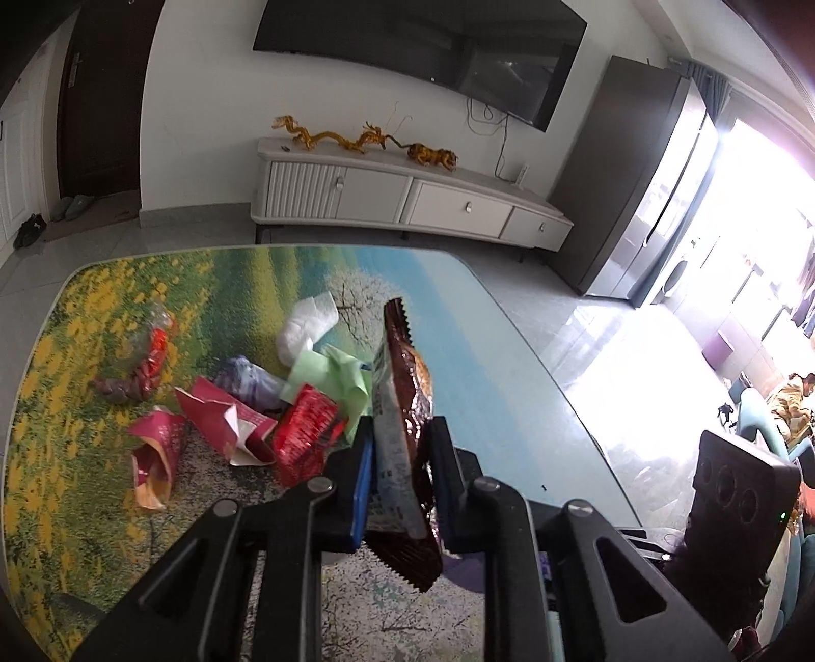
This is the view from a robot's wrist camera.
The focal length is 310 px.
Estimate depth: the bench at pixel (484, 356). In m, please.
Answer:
0.328 m.
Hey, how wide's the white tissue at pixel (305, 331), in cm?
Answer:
3.4 cm.
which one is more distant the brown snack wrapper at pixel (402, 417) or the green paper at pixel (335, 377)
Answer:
The green paper.
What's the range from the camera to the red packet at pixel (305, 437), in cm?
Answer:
17.1 cm.
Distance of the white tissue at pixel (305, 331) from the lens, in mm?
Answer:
245 mm.
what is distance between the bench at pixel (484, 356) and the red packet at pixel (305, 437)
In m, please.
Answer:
0.217 m.
